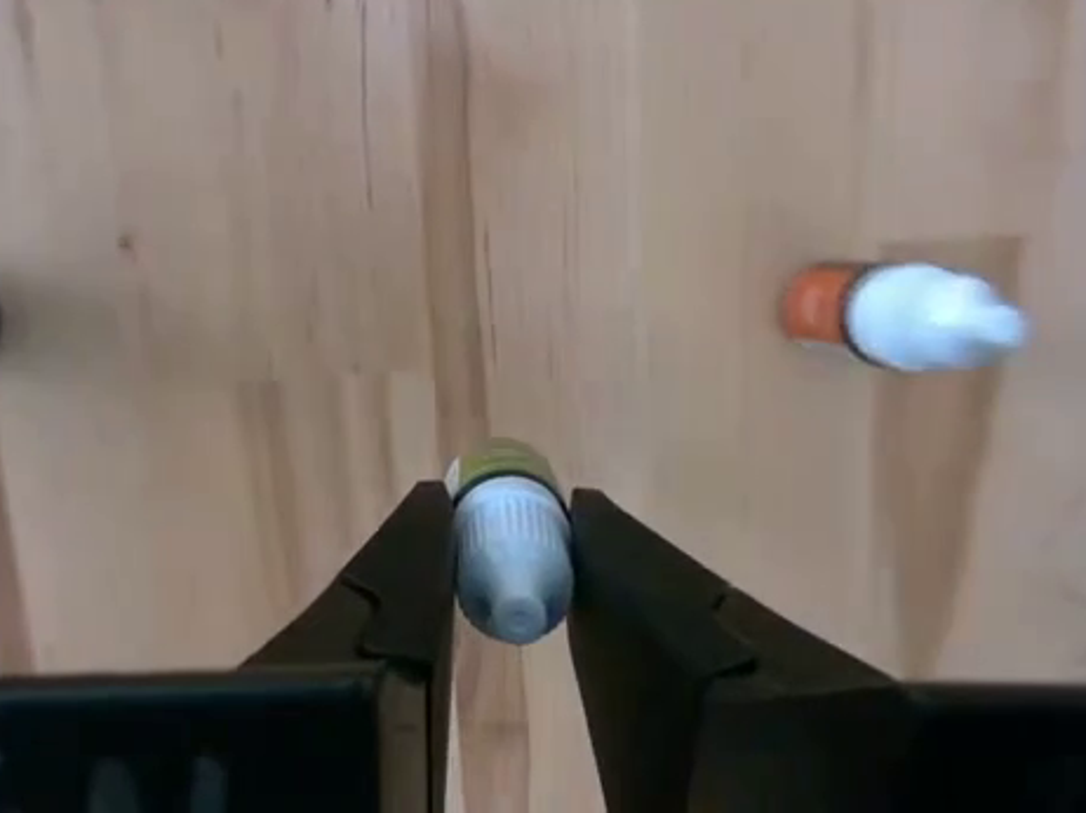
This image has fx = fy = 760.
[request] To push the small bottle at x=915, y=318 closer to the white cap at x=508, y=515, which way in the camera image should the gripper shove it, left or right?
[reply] left
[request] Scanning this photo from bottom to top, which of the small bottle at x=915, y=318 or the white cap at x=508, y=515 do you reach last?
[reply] the small bottle
